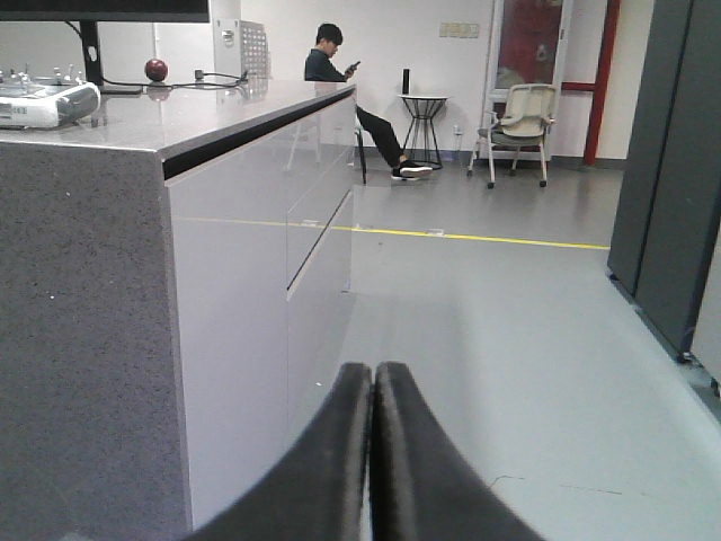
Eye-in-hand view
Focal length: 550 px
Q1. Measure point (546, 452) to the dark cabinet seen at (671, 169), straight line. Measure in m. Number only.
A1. 1.34

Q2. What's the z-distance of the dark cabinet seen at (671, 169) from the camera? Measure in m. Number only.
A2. 2.27

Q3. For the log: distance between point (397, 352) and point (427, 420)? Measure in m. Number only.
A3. 2.08

